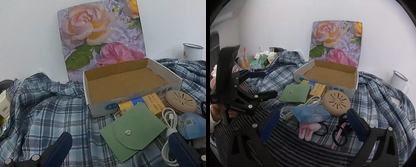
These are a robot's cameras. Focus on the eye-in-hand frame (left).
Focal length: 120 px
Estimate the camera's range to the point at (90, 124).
21 cm
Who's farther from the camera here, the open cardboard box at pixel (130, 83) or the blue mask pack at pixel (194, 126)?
the open cardboard box
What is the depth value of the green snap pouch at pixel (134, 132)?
17 cm
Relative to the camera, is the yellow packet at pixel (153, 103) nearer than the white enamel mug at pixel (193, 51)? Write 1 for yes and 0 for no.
1
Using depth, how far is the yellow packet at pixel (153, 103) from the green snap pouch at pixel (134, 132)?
8 cm
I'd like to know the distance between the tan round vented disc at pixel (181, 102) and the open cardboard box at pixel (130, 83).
17 cm
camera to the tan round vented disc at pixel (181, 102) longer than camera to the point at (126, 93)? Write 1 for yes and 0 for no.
0
